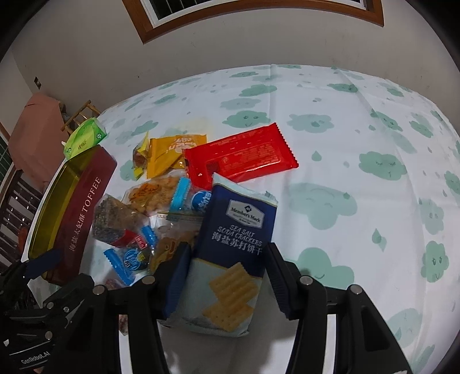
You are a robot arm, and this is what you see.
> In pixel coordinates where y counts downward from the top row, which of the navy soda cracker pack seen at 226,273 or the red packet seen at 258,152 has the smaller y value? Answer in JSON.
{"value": "the red packet"}
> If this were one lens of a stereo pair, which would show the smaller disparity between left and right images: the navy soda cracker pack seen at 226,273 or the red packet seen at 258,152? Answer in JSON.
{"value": "the red packet"}
